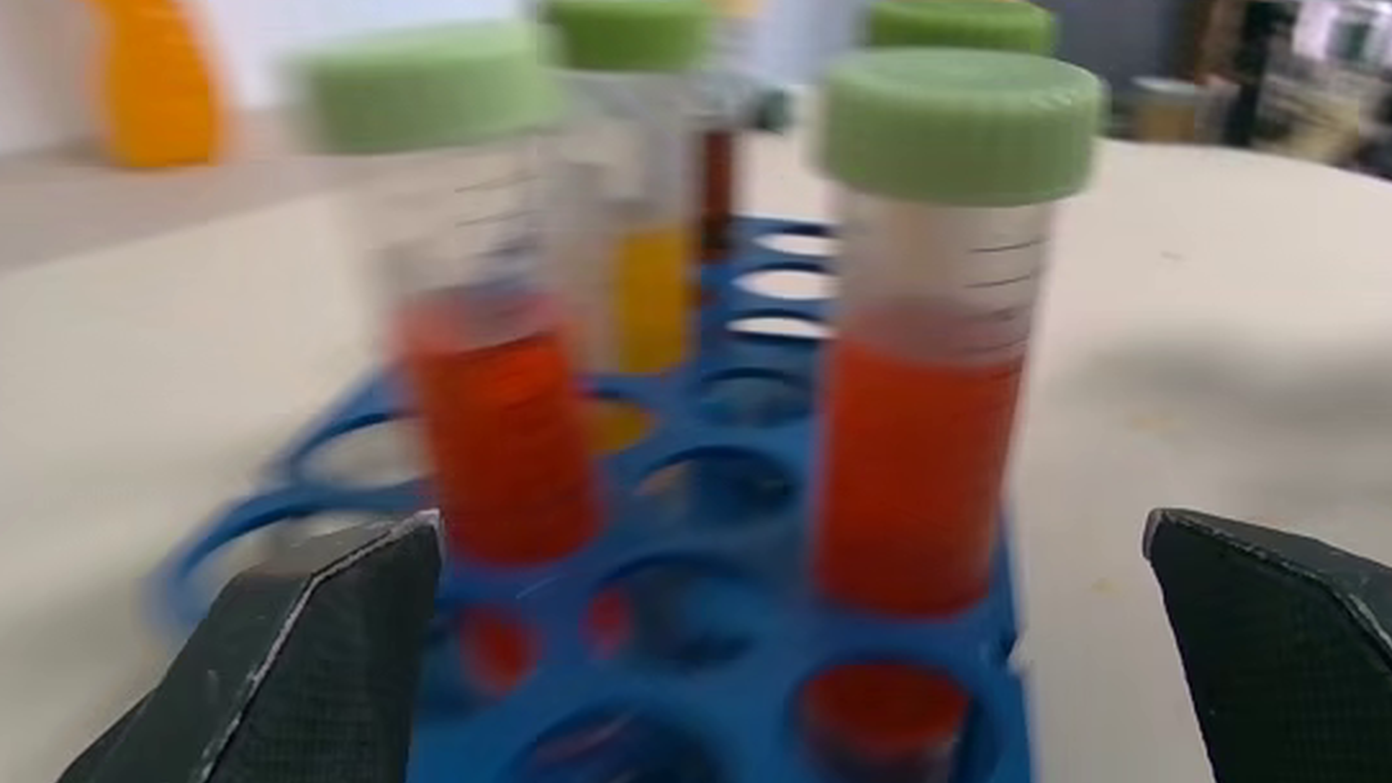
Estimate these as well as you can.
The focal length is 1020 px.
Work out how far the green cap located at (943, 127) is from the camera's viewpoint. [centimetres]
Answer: 11.4 cm
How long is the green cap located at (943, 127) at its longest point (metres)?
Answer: 0.032 m
